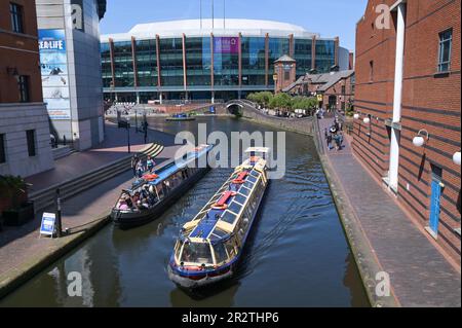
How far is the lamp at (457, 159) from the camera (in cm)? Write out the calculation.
Edge pixels: (459, 151), (459, 165)
Physical size ≈ 34.9 cm
Size in pixels = 165 − 151 = 14 px
Focal length ≈ 430 px
Depth = focal length × physical size / size in pixels = 430 × 34.9 / 14 = 1071.9 cm
